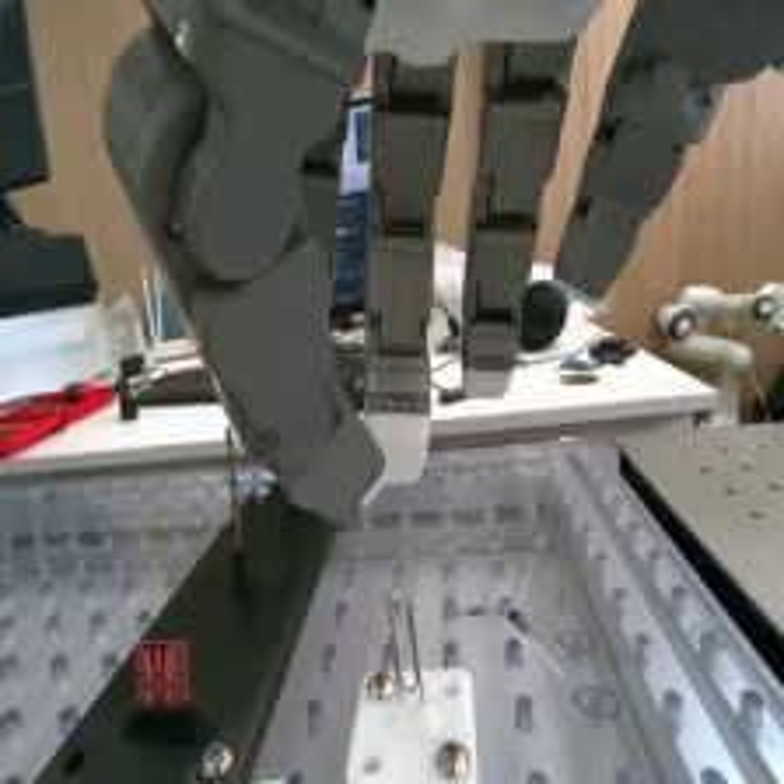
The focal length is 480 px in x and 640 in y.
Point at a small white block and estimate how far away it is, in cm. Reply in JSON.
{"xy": [393, 740], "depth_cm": 15.2}
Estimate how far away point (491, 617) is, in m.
0.21
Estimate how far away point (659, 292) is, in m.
2.44
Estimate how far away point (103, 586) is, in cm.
26.4
